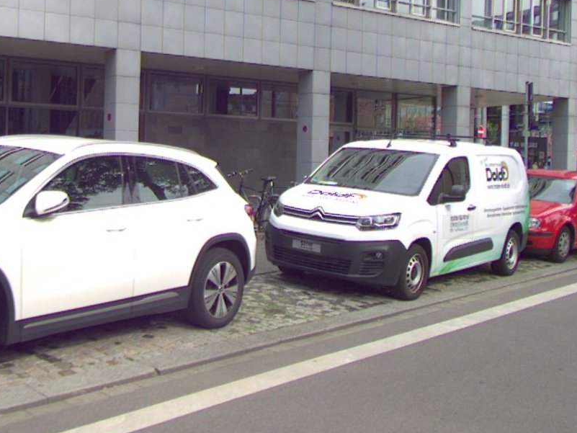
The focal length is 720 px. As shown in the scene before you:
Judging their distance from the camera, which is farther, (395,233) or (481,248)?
(481,248)

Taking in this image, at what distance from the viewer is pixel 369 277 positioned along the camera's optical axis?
8.32 meters

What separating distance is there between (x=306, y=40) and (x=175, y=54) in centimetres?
392

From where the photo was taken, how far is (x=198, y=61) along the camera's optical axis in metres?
18.4

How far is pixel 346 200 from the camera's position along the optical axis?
28.0 feet

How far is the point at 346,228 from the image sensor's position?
834 centimetres

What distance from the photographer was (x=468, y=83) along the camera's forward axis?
23621 mm

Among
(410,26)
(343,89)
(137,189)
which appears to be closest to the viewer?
(137,189)

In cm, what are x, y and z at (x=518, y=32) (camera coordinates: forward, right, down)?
(2511, 721, -577)

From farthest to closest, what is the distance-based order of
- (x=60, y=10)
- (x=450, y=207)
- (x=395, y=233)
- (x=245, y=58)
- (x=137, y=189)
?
(x=245, y=58) → (x=60, y=10) → (x=450, y=207) → (x=395, y=233) → (x=137, y=189)

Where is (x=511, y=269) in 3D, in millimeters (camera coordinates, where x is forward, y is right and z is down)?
(11138, 3016, 689)

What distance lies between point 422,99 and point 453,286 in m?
20.8

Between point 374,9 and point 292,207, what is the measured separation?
43.9 ft

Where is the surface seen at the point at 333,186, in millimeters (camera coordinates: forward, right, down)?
(9052, 508, -352)

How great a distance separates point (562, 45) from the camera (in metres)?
26.8

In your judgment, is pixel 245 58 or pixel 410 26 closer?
pixel 245 58

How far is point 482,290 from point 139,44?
31.6 feet

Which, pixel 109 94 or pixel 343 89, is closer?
pixel 109 94

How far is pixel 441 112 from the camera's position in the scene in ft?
88.7

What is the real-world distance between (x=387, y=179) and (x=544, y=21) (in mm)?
18211

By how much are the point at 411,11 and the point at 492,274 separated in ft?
42.0

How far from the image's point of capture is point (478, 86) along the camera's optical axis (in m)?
25.3

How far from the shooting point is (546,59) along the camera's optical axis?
2623 cm
